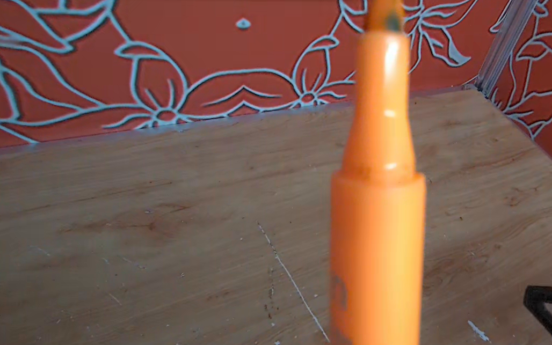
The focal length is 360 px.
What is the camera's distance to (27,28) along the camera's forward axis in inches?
18.97

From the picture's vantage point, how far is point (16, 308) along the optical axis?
40.3cm

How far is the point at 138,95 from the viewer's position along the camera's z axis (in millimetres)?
572

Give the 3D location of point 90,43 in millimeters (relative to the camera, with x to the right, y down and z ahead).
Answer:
(-216, -148, 509)

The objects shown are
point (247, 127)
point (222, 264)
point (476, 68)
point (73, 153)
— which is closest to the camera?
point (222, 264)

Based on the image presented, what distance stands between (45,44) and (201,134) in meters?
0.196

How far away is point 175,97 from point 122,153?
10.7 cm

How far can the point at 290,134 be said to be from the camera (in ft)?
1.948

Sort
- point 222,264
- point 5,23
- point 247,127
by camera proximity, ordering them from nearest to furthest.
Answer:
point 222,264, point 5,23, point 247,127

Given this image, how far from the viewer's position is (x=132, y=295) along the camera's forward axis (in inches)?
16.18

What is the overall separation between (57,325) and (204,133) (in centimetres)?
28.4

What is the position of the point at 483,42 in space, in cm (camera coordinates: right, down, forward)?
(45.9, -27.1, 71.7)

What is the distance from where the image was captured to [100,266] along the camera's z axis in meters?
0.433

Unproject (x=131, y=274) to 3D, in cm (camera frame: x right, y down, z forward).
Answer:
(-14.3, 10.0, 42.7)

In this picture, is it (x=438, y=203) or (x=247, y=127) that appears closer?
(x=438, y=203)

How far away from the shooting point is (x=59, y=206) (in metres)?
0.483

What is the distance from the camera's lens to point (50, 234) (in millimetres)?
459

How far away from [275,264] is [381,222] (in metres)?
0.393

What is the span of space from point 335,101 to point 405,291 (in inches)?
25.83

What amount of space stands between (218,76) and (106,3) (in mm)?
159

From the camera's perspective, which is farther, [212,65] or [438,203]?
[212,65]

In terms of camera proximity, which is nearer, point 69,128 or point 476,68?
point 69,128

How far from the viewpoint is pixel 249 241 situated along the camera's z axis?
1.499 ft
